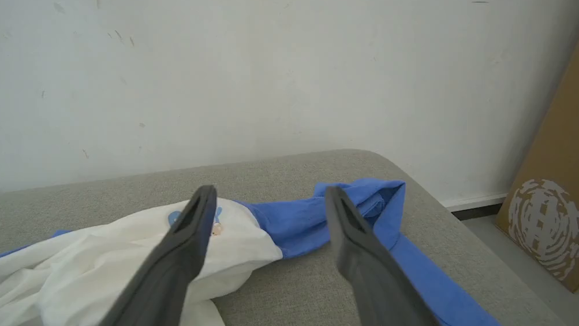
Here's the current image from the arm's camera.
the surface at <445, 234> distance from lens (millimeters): 343
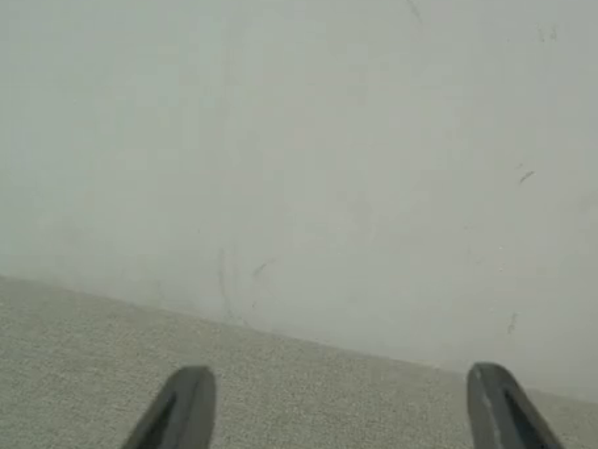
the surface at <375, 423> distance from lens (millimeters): 342
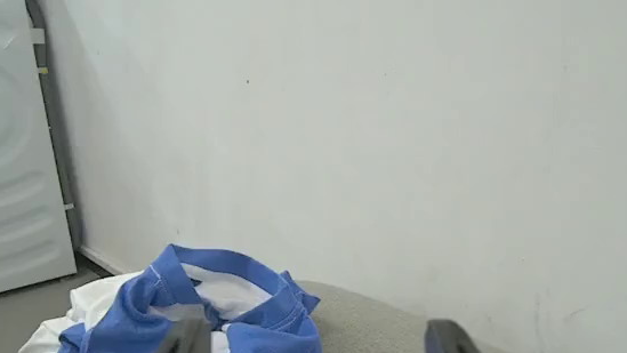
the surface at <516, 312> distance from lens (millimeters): 583
